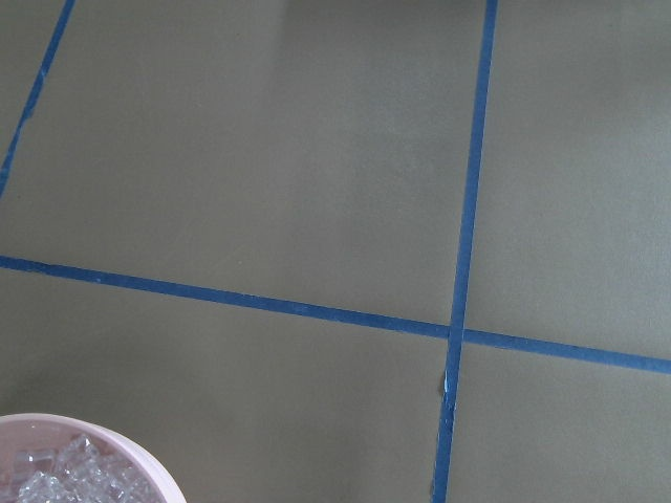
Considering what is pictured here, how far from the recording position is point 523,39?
0.43m

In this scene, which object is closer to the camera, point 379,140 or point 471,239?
point 471,239

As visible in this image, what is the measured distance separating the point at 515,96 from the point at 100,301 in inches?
15.19

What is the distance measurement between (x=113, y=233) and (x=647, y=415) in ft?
1.42

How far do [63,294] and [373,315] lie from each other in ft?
0.82

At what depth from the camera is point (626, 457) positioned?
0.34 m

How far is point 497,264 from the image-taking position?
0.38m

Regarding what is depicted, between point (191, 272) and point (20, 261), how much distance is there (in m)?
0.15

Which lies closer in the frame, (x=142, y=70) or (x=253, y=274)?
(x=253, y=274)

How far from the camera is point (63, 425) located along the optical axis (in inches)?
11.24

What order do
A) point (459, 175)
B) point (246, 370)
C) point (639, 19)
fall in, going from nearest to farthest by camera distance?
point (246, 370) → point (459, 175) → point (639, 19)

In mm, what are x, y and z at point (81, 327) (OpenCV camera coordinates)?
(-203, 62, 384)

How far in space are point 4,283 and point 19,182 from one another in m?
0.09

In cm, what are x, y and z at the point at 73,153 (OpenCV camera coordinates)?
(-23.1, -8.5, 42.5)

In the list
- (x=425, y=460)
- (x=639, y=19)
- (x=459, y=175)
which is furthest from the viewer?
(x=639, y=19)

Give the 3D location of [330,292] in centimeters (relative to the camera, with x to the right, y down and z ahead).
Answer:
(-0.5, 3.4, 38.2)

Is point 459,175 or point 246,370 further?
point 459,175

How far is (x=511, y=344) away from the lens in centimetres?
36.4

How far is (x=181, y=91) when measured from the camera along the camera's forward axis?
0.44 meters

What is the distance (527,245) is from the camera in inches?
15.08

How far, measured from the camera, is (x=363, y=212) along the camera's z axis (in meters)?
0.40

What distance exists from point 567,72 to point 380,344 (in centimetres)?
28.6

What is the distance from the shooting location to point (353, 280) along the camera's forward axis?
0.38 meters
